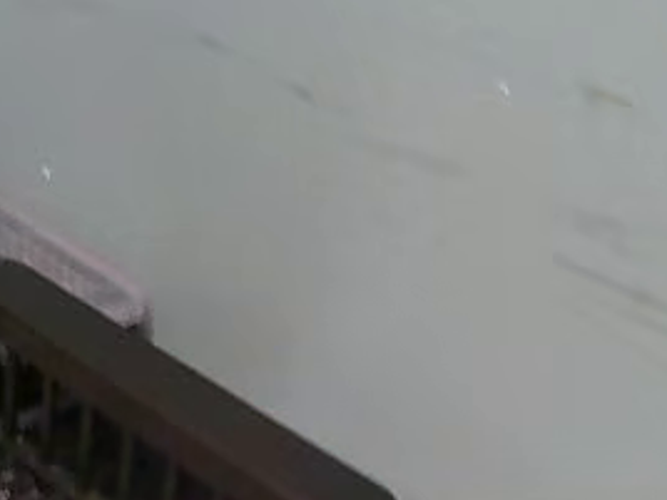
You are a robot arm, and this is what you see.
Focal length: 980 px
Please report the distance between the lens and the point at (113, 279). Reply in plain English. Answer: The point at (113, 279) is at a depth of 50.8 cm.
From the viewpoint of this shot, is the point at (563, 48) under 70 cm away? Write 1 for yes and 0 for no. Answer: 1
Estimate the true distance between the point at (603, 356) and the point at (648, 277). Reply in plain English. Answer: The segment joining the point at (603, 356) and the point at (648, 277) has a length of 3.5 cm.
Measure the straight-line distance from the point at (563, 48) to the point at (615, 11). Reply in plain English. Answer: The 3D distance between the point at (563, 48) and the point at (615, 11) comes to 2.1 cm.
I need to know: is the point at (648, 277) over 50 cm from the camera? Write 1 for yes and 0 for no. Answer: 0
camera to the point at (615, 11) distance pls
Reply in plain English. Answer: Measured from the camera, the point at (615, 11) is 33.2 cm away.
